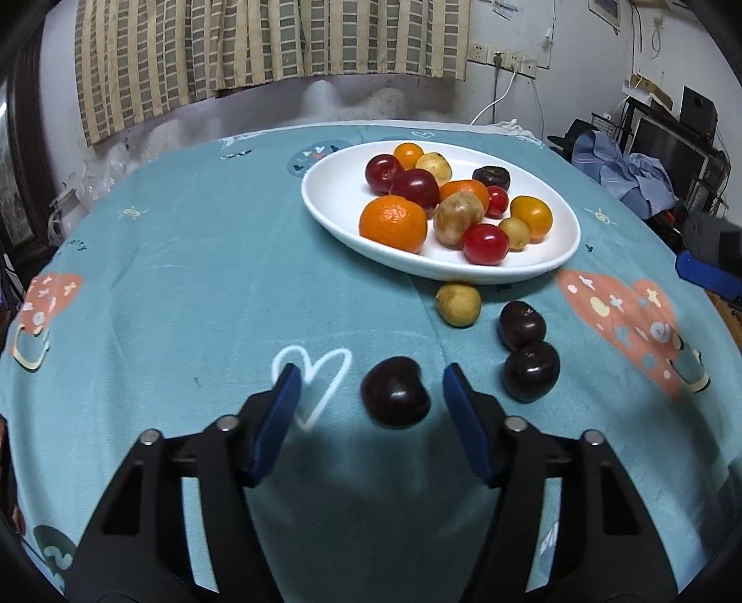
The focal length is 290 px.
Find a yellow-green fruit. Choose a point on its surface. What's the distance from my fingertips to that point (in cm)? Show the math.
Where the fingertips would meet: at (370, 368), depth: about 13.1 cm
Yellow-green fruit: at (458, 304), depth: about 15.5 cm
Forward = object depth - fingertip depth = 15.5 - 13.1 = 2.4 cm
Right of the fingertips: about 5.0 cm
Down from the fingertips: about -2.9 cm
Straight-line distance = sqrt(forward^2 + right^2 + down^2) = sqrt(2.4^2 + 5.0^2 + (-2.9)^2) = 6.3 cm
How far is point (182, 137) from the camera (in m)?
0.780
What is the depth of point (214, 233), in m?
0.227
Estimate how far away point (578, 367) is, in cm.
13.8
